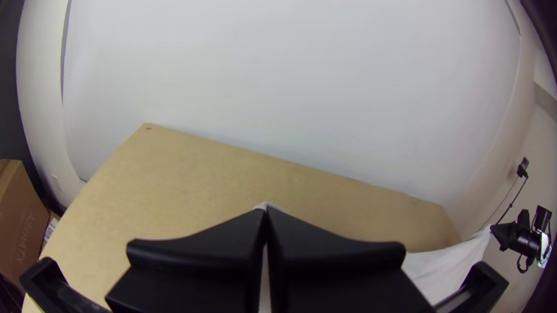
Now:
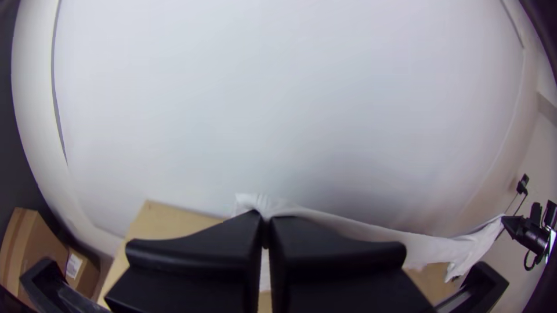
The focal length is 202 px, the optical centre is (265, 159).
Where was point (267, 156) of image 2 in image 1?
[291, 65]
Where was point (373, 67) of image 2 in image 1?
[388, 0]
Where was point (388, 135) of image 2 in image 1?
[404, 65]
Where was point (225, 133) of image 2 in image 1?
[250, 36]
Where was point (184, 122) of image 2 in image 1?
[208, 24]
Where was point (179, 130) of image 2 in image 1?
[201, 32]
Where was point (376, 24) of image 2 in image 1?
out of view
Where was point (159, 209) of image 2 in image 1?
[158, 131]
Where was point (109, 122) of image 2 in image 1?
[123, 32]
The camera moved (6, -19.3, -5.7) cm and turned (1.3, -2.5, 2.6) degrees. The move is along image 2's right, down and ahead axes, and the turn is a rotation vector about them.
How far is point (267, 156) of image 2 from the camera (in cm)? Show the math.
Match in image 1: (291, 65)
Lens distortion: too large to triangulate
Depth by eye ≈ 46.1 cm
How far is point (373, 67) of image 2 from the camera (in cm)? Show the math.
Match in image 1: (388, 0)
Lens distortion: too large to triangulate
Depth by eye ≈ 34.5 cm
